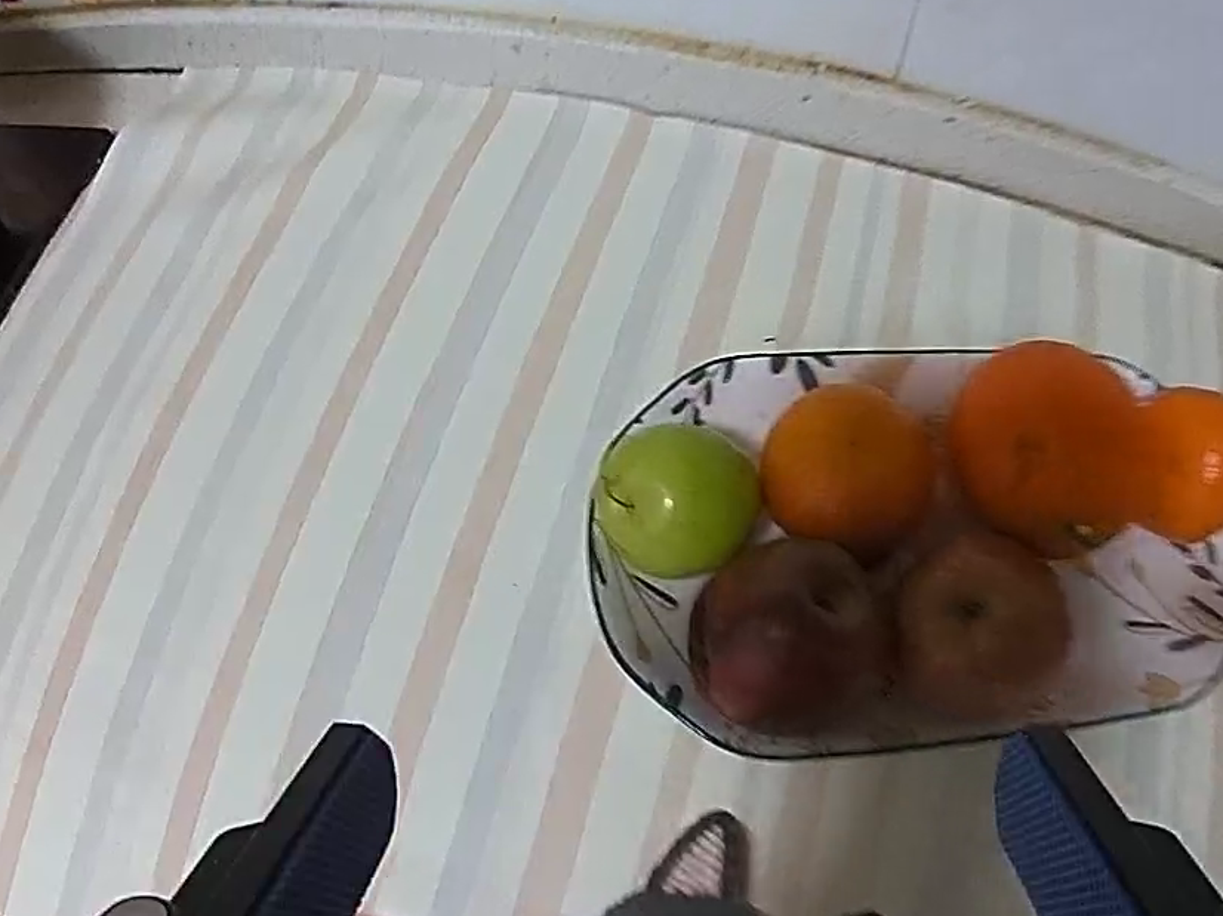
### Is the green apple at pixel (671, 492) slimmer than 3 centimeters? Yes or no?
No

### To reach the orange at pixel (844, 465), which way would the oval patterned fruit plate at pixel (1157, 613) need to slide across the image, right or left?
left

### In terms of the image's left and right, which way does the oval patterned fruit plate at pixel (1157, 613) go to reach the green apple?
left

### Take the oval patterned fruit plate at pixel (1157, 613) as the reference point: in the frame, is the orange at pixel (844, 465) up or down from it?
up

